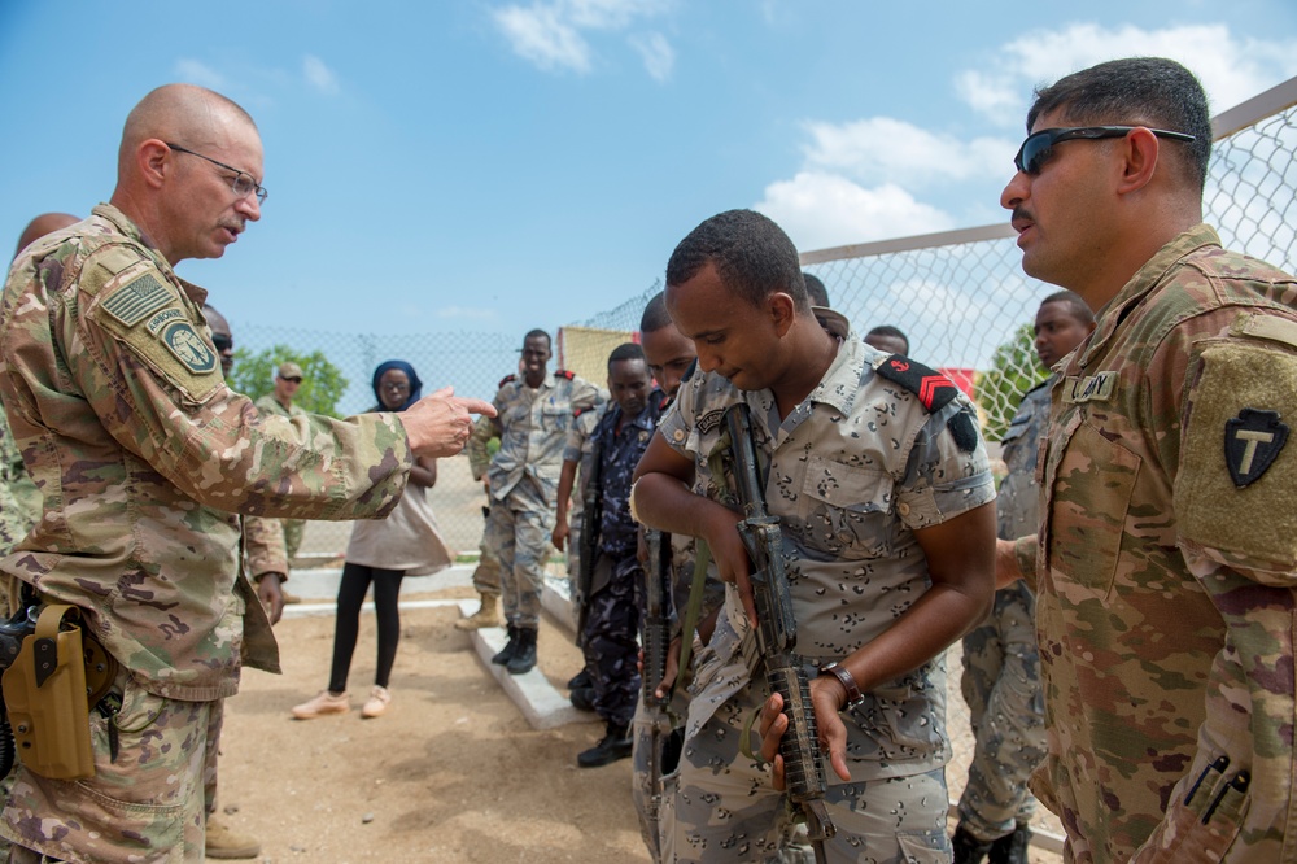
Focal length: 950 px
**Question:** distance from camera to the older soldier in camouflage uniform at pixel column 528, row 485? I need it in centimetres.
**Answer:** 421.7

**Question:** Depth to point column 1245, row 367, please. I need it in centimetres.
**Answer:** 90.1

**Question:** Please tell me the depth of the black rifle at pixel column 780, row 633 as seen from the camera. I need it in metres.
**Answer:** 1.384

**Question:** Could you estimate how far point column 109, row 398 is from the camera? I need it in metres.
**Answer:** 1.408

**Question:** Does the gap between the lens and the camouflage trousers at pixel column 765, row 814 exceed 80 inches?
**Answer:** No.

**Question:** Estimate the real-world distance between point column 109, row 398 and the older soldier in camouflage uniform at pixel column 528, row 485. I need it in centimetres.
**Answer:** 283.6

